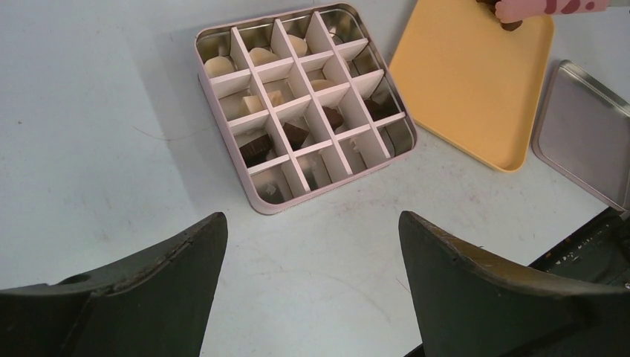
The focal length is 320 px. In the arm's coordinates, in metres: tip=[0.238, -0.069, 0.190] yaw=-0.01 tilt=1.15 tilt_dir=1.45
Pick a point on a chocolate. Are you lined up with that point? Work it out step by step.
Chocolate: at (255, 150)
Spot straight below the gripper: (269, 240)
Error right in the picture ~ -0.020 m
Error up in the picture ~ 0.087 m
Picture right, in the arm's axes = (cos(yaw), sin(yaw)) = (cos(-0.01), sin(-0.01)) = (1.000, -0.010)
Picture up, in the arm's axes = (-sin(yaw), cos(yaw)) = (0.010, 1.000)
Move = error right * picture right + error up * picture up = -0.020 * (1.000, -0.010) + 0.087 * (0.010, 1.000) = (-0.019, 0.087) m
New position = tip + move = (0.238, -0.069) + (-0.019, 0.087) = (0.219, 0.018) m
Distance to move = sqrt((-0.019)**2 + 0.087**2) = 0.089 m
Lined up (within 0.02 m)? 0.089 >= 0.02, so no
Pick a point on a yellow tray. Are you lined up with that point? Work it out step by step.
Yellow tray: at (466, 67)
Spot straight below the gripper: (269, 240)
Error right in the picture ~ 0.269 m
Error up in the picture ~ 0.244 m
Picture right, in the arm's axes = (cos(yaw), sin(yaw)) = (cos(-0.01), sin(-0.01)) = (1.000, -0.010)
Picture up, in the arm's axes = (-sin(yaw), cos(yaw)) = (0.010, 1.000)
Move = error right * picture right + error up * picture up = 0.269 * (1.000, -0.010) + 0.244 * (0.010, 1.000) = (0.271, 0.241) m
New position = tip + move = (0.238, -0.069) + (0.271, 0.241) = (0.509, 0.172) m
Distance to move = sqrt(0.271**2 + 0.241**2) = 0.363 m
Lined up (within 0.02 m)? 0.363 >= 0.02, so no
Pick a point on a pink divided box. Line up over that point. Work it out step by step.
Pink divided box: at (296, 87)
Spot straight below the gripper: (269, 240)
Error right in the picture ~ 0.019 m
Error up in the picture ~ 0.157 m
Picture right, in the arm's axes = (cos(yaw), sin(yaw)) = (cos(-0.01), sin(-0.01)) = (1.000, -0.010)
Picture up, in the arm's axes = (-sin(yaw), cos(yaw)) = (0.010, 1.000)
Move = error right * picture right + error up * picture up = 0.019 * (1.000, -0.010) + 0.157 * (0.010, 1.000) = (0.021, 0.157) m
New position = tip + move = (0.238, -0.069) + (0.021, 0.157) = (0.259, 0.088) m
Distance to move = sqrt(0.021**2 + 0.157**2) = 0.158 m
Lined up to begin with (within 0.02 m)? 0.158 >= 0.02, so no
